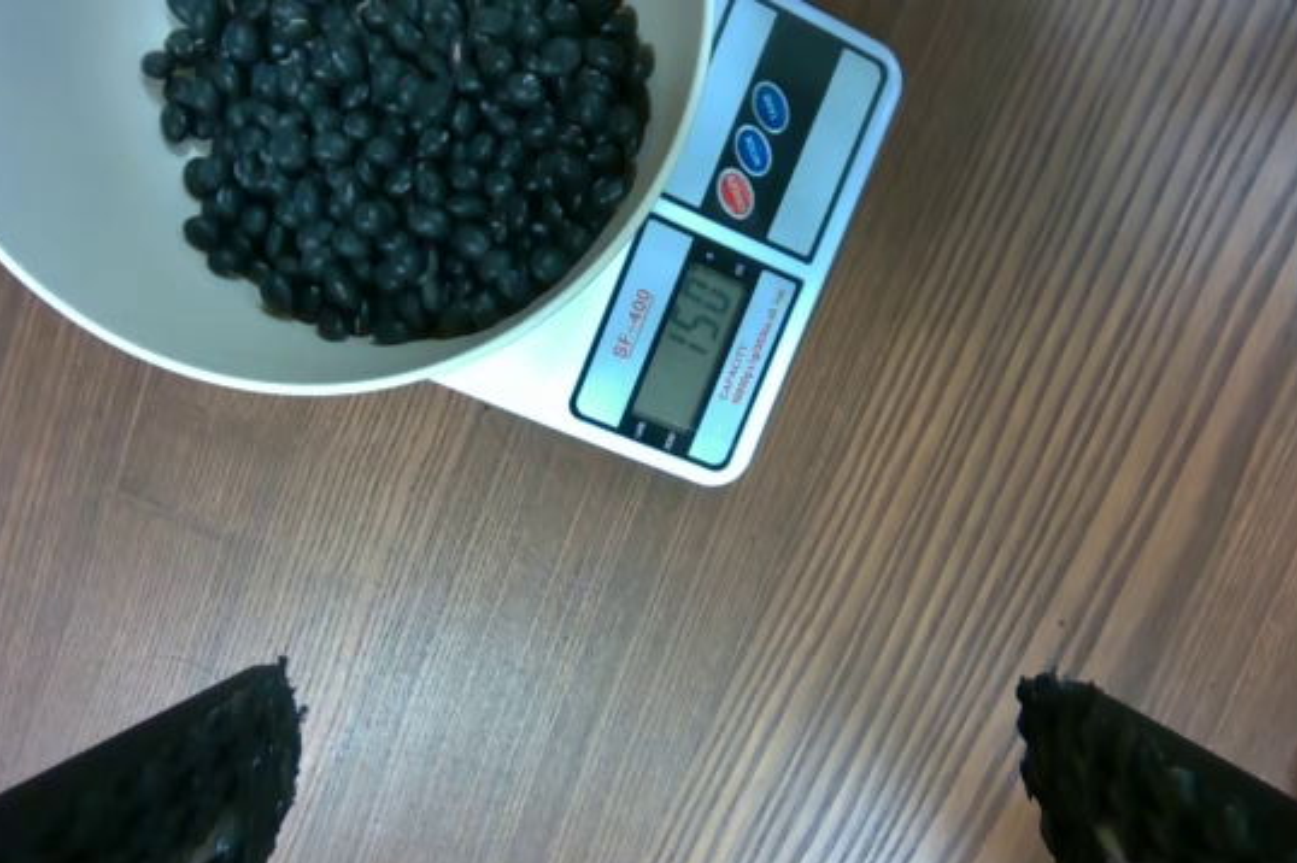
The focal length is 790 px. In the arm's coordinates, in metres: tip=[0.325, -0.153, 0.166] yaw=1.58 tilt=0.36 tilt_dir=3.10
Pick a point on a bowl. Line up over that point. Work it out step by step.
Bowl: at (32, 97)
Where the gripper would land: (666, 486)
Error right in the picture ≈ -0.150 m
Error up in the picture ≈ 0.103 m
Picture right, in the arm's axes = (cos(yaw), sin(yaw)) = (cos(1.58), sin(1.58)) = (-0.009, 1.000)
Picture up, in the arm's axes = (-sin(yaw), cos(yaw)) = (-1.000, -0.009)
Move = error right × picture right + error up × picture up = -0.150 × (-0.009, 1.000) + 0.103 × (-1.000, -0.009) = (-0.102, -0.151) m
Goal = tip + move = (0.325, -0.153) + (-0.102, -0.151) = (0.223, -0.304) m
Distance to move = √((-0.102)² + (-0.151)²) = 0.182 m
Lined up before moving (within 0.02 m)? 0.182 ≥ 0.02, so no
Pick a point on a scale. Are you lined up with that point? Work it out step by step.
Scale: at (654, 370)
Where the gripper would land: (666, 486)
Error right in the picture ≈ -0.004 m
Error up in the picture ≈ 0.041 m
Picture right, in the arm's axes = (cos(yaw), sin(yaw)) = (cos(1.58), sin(1.58)) = (-0.009, 1.000)
Picture up, in the arm's axes = (-sin(yaw), cos(yaw)) = (-1.000, -0.009)
Move = error right × picture right + error up × picture up = -0.004 × (-0.009, 1.000) + 0.041 × (-1.000, -0.009) = (-0.041, -0.004) m
Goal = tip + move = (0.325, -0.153) + (-0.041, -0.004) = (0.284, -0.157) m
Distance to move = √((-0.041)² + (-0.004)²) = 0.041 m
Lined up (within 0.02 m)? 0.041 ≥ 0.02, so no
